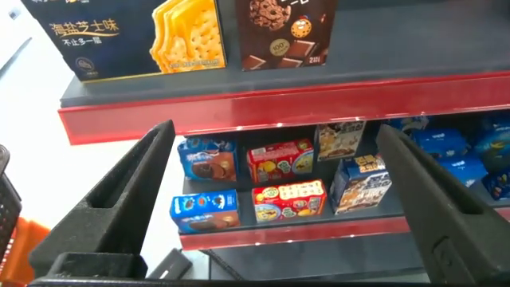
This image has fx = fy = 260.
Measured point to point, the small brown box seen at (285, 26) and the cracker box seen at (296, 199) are 0.377 meters apart.
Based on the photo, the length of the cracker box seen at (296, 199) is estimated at 0.152 meters.
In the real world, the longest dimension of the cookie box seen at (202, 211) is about 0.135 meters.
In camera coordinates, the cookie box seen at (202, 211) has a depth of 0.536 meters.
